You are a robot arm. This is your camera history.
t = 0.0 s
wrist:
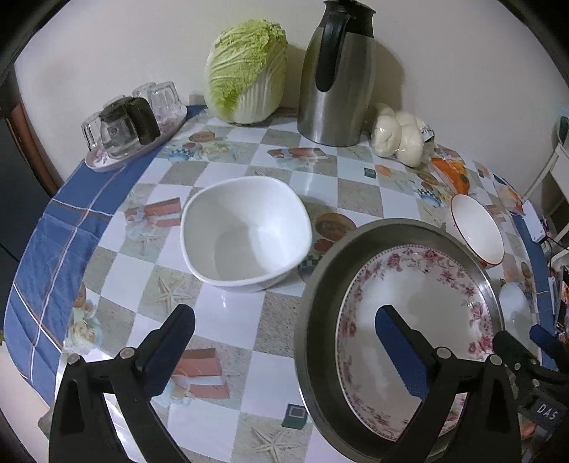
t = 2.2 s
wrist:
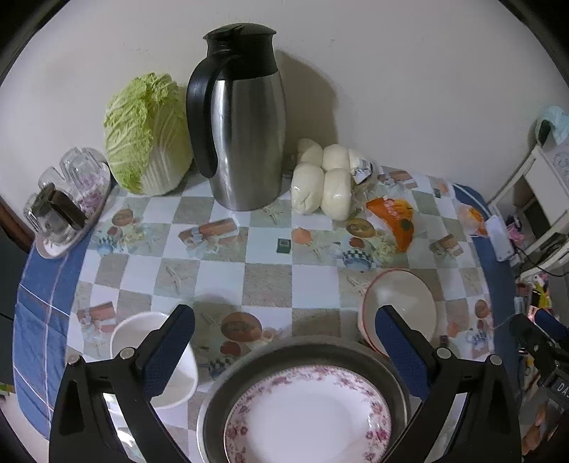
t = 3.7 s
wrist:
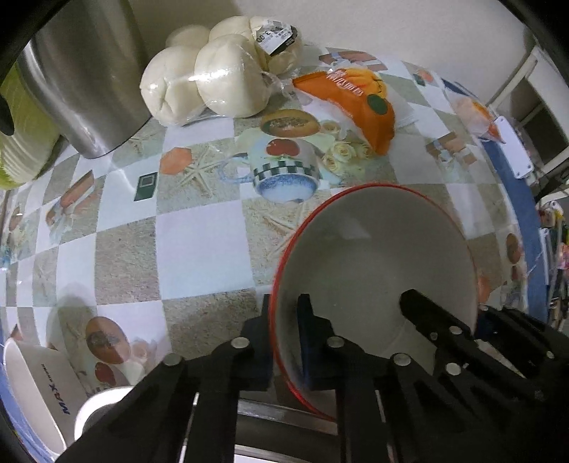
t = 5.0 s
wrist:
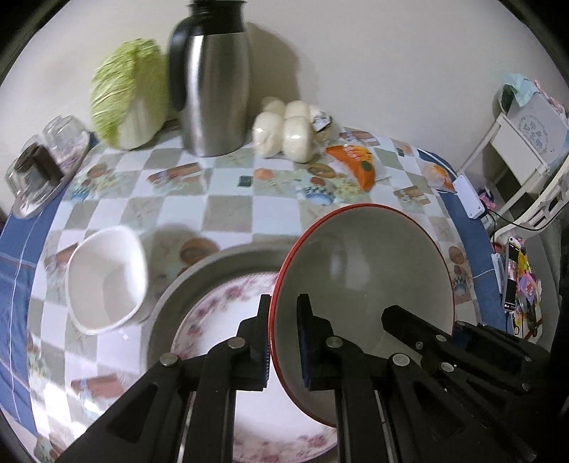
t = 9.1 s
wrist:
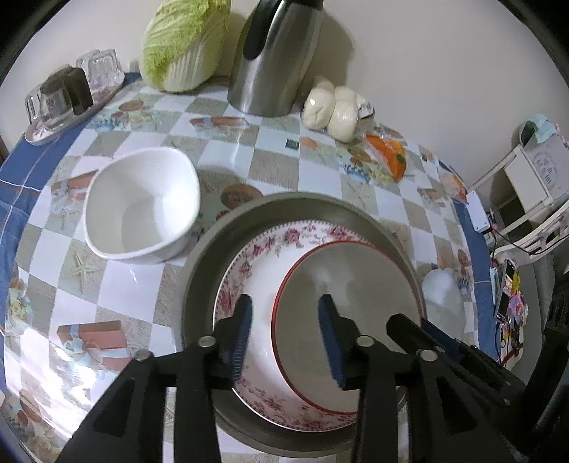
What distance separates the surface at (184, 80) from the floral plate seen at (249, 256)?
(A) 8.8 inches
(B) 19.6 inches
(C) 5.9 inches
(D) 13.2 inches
(D) 13.2 inches
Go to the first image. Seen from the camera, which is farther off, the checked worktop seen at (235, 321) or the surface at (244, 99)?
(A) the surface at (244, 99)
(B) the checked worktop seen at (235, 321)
(A) the surface at (244, 99)
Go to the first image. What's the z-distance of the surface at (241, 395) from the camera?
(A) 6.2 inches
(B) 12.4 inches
(A) 6.2 inches
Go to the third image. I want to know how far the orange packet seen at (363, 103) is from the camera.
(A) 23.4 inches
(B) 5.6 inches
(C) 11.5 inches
(B) 5.6 inches
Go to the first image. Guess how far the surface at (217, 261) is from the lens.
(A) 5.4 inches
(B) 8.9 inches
(B) 8.9 inches
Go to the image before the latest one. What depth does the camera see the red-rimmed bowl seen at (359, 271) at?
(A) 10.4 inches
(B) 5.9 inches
(B) 5.9 inches
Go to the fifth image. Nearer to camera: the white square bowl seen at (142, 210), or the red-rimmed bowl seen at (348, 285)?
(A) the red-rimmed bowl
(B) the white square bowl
(A) the red-rimmed bowl
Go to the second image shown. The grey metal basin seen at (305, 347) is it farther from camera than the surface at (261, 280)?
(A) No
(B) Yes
(A) No
